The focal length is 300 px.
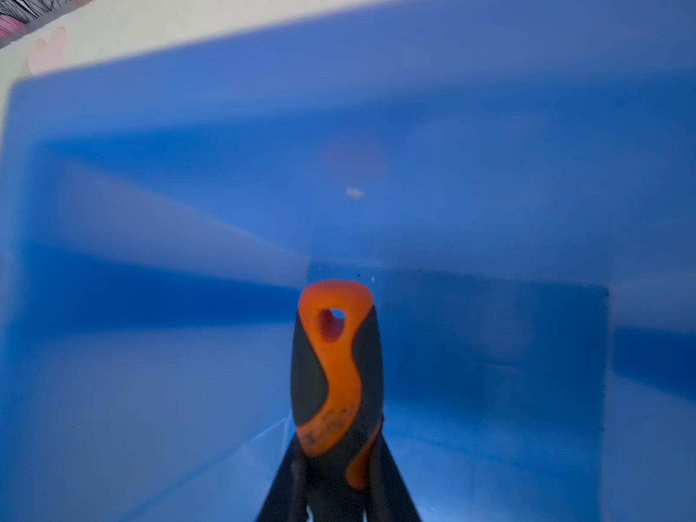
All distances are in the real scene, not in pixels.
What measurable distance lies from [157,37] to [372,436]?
11.25 inches

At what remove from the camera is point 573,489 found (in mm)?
111

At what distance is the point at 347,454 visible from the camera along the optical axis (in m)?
0.069

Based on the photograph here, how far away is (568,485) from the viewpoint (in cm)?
11.1

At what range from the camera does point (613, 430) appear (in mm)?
110

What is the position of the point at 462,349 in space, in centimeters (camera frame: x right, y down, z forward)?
(4.9, 3.6, 12.9)

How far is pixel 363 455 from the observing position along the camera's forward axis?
70 mm

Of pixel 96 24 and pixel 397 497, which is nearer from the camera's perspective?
pixel 397 497

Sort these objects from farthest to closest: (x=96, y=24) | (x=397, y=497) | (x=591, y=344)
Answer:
(x=96, y=24) → (x=591, y=344) → (x=397, y=497)

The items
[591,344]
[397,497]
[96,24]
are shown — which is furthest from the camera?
[96,24]

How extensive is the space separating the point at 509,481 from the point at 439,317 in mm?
65

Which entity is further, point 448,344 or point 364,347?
point 448,344

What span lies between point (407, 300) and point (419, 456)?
0.064 m

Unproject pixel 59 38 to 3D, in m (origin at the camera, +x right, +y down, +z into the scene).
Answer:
(-0.251, -0.181, 0.258)

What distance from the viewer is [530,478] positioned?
115mm

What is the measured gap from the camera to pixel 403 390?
133 mm

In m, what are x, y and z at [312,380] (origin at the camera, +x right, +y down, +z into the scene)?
(-0.009, 0.028, 0.072)

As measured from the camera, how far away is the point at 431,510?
0.405ft

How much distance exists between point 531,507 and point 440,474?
0.034 metres

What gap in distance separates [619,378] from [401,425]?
0.084 metres

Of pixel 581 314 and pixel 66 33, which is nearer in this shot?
pixel 581 314

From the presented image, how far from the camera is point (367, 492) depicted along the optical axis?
0.210 ft

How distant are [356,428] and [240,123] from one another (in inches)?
2.60
